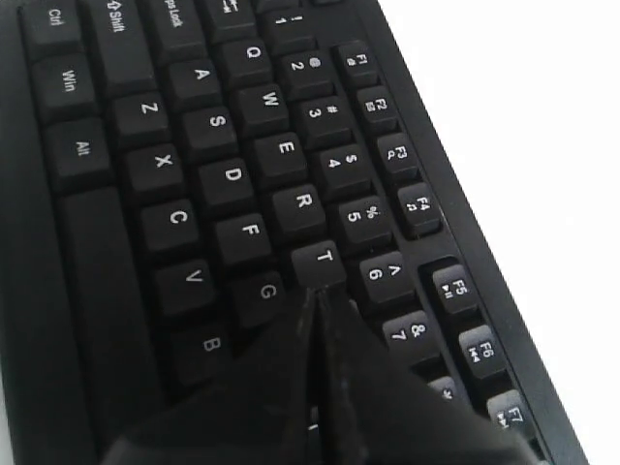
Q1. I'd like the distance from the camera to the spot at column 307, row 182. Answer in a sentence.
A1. The spot at column 307, row 182 lies at roughly 15.3 cm from the camera.

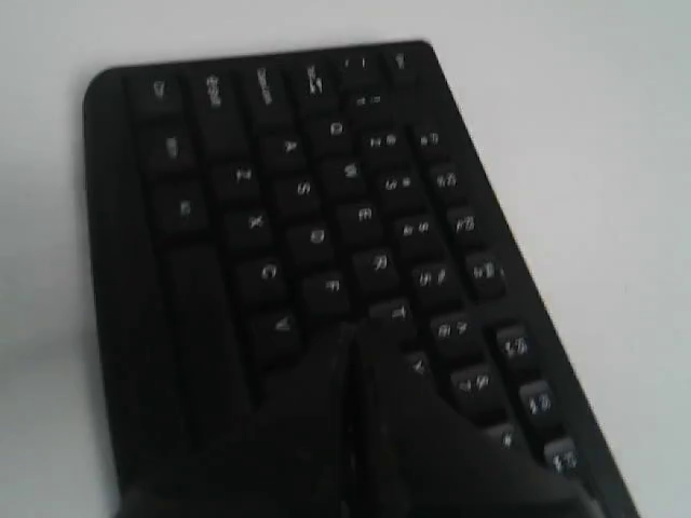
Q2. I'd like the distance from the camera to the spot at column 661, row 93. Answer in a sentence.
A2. The spot at column 661, row 93 lies at roughly 27.4 cm from the camera.

